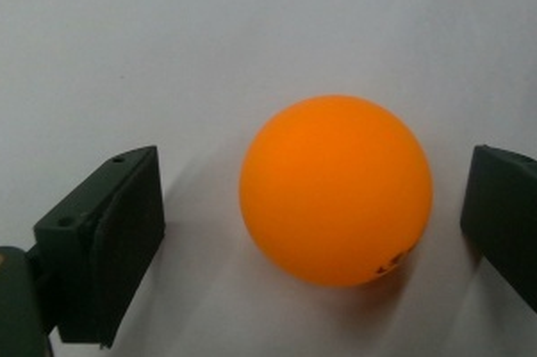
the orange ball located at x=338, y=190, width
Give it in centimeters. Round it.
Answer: 4
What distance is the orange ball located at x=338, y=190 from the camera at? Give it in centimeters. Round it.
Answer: 7
